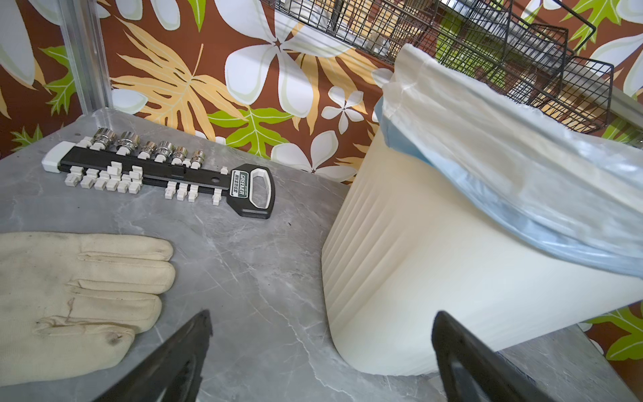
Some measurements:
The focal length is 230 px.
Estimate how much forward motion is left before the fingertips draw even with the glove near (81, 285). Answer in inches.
4.3 inches along the approach axis.
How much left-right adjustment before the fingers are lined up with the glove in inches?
Probably 9.4 inches to the left.
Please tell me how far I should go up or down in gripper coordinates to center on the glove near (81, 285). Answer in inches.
Shift 3.5 inches down.
